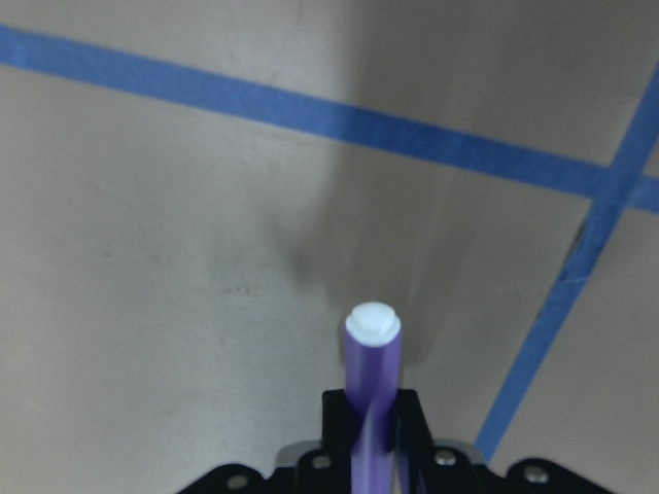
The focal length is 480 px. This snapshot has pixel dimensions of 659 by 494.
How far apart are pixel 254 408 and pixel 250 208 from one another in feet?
0.264

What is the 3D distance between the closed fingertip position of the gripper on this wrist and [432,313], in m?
0.042

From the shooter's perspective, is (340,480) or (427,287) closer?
(340,480)

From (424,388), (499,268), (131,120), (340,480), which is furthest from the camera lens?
(424,388)

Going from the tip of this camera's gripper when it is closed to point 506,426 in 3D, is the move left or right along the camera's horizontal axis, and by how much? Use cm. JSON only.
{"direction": "right", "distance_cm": 5.4}

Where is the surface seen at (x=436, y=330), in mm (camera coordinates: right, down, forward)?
(36, 28, 164)

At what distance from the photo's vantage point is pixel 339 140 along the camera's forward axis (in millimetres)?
135

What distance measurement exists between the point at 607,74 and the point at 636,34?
11 millimetres

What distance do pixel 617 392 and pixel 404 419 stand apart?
0.308 feet

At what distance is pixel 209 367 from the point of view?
0.562ft

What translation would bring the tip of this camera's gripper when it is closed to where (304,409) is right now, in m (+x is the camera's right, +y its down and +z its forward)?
(-0.023, 0.003, 0.019)

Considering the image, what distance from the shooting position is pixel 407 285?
0.512 ft

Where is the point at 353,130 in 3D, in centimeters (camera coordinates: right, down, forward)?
(0.6, -3.3, 13.4)

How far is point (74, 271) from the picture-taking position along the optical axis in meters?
0.154

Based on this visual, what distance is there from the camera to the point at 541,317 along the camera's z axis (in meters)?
0.162

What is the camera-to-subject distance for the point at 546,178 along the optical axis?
5.51 inches

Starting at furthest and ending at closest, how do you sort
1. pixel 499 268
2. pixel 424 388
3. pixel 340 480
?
pixel 424 388 → pixel 499 268 → pixel 340 480

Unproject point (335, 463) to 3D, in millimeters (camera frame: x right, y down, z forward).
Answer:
(1, 51, 112)

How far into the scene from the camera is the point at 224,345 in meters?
0.167

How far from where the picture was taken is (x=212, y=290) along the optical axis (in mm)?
157

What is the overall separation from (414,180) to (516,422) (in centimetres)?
10.7

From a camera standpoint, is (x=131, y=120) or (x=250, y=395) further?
(x=250, y=395)

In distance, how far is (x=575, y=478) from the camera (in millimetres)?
104

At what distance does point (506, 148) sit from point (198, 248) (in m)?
0.097

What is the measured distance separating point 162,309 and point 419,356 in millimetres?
90

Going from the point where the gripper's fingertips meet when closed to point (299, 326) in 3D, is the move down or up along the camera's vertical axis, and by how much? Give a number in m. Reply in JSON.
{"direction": "up", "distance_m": 0.031}

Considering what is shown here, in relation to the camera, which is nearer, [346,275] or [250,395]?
[346,275]
